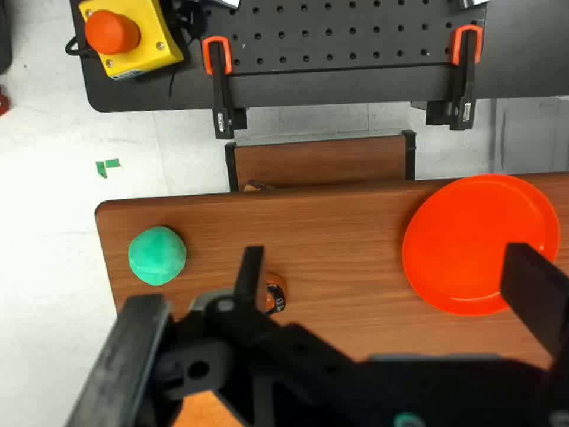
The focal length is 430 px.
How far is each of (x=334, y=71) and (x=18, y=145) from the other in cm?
115.8

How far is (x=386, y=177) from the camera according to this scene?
3.812 ft

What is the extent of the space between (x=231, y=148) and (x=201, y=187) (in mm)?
182

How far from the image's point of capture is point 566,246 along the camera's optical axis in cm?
51.6

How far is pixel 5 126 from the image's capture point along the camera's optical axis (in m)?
1.278

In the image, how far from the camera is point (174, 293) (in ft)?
1.890

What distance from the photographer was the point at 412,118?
1179 mm

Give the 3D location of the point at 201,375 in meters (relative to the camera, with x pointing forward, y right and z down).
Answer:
(0.116, -0.022, 0.043)

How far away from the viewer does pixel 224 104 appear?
486 mm

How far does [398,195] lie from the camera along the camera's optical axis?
0.513m

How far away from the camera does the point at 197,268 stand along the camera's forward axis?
1.840ft

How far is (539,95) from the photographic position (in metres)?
0.475

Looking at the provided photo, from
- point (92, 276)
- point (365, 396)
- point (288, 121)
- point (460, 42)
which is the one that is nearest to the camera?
point (365, 396)

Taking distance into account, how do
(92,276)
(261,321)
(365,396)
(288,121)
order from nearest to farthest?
(365,396), (261,321), (288,121), (92,276)

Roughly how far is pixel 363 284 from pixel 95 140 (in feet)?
3.329

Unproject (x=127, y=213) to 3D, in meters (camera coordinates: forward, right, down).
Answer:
(0.543, -0.191, 0.000)

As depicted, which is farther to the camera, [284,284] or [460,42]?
[284,284]

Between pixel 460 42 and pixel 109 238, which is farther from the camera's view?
pixel 109 238

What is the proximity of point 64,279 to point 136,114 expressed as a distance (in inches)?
23.91

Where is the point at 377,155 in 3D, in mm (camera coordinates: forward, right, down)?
(1146, 248, -154)

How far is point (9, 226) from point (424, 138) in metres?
1.276

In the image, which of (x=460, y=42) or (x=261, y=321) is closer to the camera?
(x=261, y=321)

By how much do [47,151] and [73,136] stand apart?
0.094 meters
